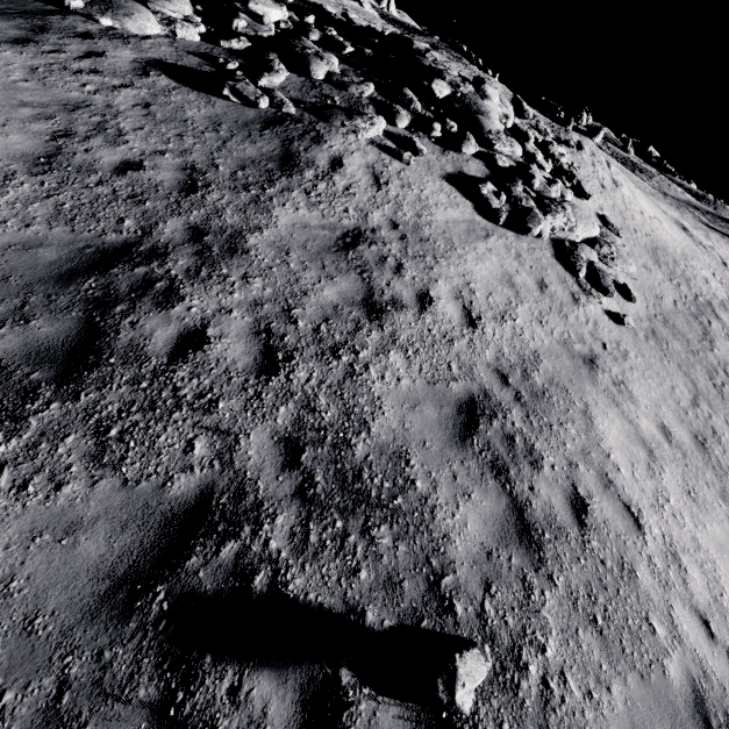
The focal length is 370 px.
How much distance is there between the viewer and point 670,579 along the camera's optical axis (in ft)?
16.8

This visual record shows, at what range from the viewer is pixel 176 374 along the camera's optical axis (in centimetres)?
456

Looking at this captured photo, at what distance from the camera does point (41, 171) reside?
597 cm

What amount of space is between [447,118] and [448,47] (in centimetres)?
4298

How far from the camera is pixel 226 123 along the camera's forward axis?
27.3ft

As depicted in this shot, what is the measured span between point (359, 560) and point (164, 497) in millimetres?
2098

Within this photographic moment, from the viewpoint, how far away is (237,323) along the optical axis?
17.4ft

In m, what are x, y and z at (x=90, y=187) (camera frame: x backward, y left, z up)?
(-6.09, 4.51, 2.90)

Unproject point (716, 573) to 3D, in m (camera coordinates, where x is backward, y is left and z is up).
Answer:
(-5.67, -5.35, -3.18)

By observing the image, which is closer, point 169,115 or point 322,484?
point 322,484

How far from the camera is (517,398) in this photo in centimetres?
648

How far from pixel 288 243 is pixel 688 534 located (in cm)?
824

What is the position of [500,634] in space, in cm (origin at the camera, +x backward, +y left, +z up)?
(-384, -140, -277)

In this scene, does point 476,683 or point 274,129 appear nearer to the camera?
point 476,683

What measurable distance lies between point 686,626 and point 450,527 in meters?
3.37

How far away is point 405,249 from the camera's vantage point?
7900 mm

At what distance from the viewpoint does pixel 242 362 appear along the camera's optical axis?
16.3 feet

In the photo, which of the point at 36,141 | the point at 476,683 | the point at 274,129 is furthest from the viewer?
the point at 274,129

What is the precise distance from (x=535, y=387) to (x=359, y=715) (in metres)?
5.51

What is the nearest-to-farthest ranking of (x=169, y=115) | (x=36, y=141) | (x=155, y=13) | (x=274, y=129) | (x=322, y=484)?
1. (x=322, y=484)
2. (x=36, y=141)
3. (x=169, y=115)
4. (x=274, y=129)
5. (x=155, y=13)

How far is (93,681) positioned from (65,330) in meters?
3.64

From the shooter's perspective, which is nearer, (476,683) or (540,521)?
(476,683)

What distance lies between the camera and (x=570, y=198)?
12.6m
